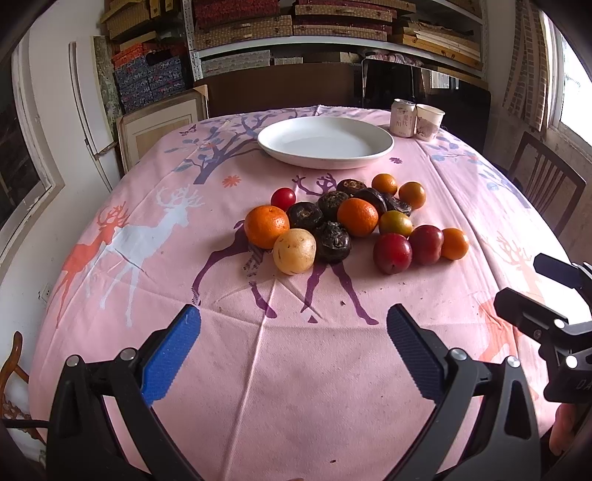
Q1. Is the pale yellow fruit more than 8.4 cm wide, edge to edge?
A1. No

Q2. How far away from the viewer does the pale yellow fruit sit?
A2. 19.6 cm

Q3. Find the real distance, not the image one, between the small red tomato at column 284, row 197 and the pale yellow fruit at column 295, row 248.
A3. 9.3 cm

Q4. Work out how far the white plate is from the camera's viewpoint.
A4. 42.6 cm

